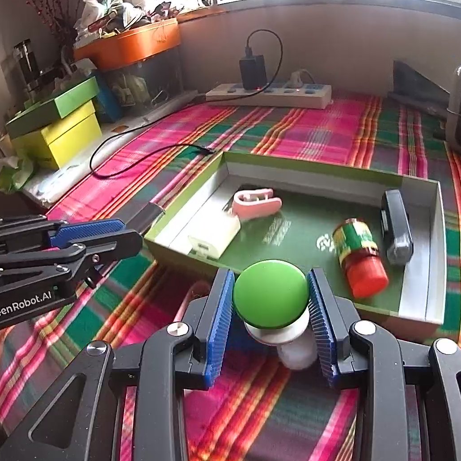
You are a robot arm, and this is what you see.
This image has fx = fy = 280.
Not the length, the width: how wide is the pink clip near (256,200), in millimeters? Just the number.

27

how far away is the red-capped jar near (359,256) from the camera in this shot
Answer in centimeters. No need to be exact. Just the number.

19

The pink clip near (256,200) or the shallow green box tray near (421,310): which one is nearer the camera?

shallow green box tray

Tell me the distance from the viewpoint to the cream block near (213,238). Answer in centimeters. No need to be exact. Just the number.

23

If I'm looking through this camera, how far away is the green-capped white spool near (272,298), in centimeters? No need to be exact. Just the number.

11

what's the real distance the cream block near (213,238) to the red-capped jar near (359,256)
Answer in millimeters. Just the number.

119

